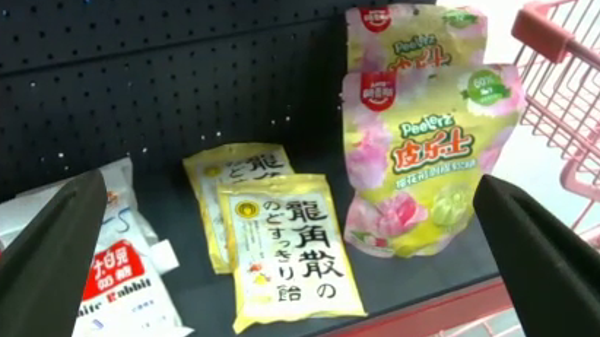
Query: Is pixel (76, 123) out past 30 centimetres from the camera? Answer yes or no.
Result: yes
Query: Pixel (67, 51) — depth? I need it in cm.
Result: 48.7 centimetres
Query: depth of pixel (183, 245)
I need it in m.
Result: 0.526 metres
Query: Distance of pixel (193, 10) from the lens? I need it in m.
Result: 0.517 metres
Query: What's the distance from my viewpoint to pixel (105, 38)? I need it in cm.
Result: 49.5 centimetres
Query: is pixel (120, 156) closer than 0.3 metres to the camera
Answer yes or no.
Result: no
